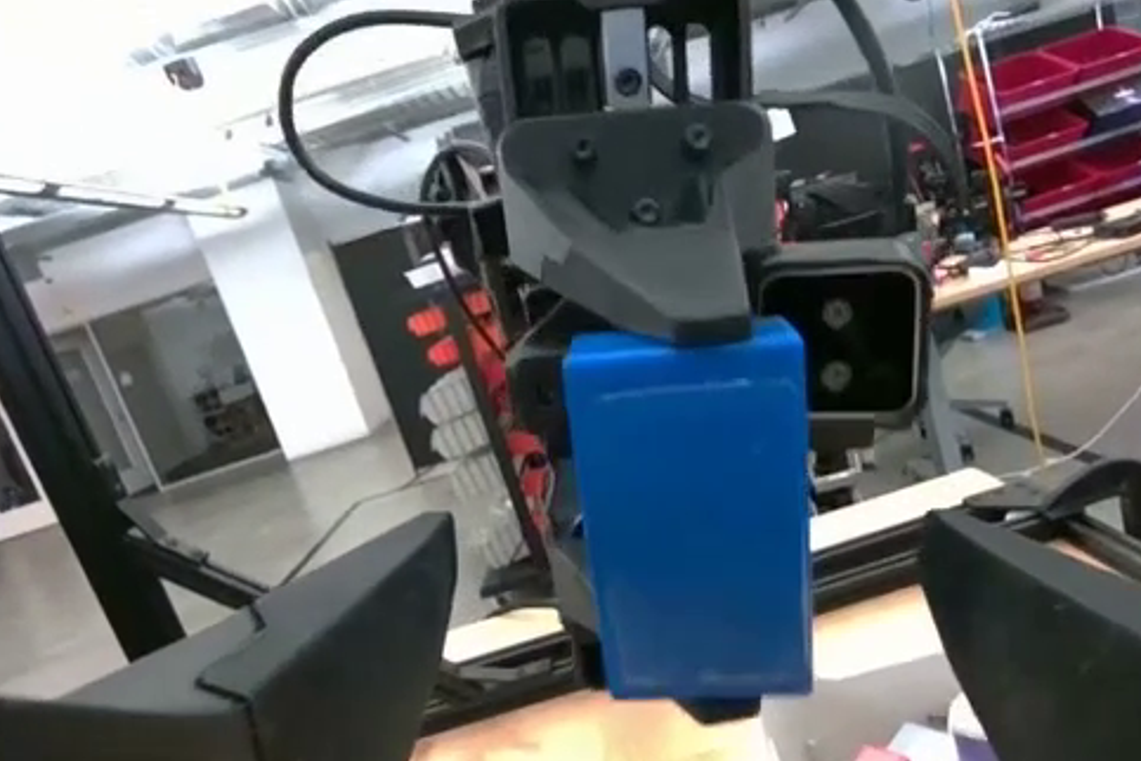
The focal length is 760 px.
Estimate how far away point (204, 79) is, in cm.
401.4
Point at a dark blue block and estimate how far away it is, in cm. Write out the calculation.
Pixel: (686, 417)
Edges: (587, 523), (806, 505)
Size in pixels = sqrt((806 - 587)^2 + (523 - 505)^2) = 220 px
Physical size: about 3.4 cm
Distance = focal length * physical size / size in pixels = 760 * 3.4 / 220 = 11.7 cm
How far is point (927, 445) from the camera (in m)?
3.006
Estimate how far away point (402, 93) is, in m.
4.919
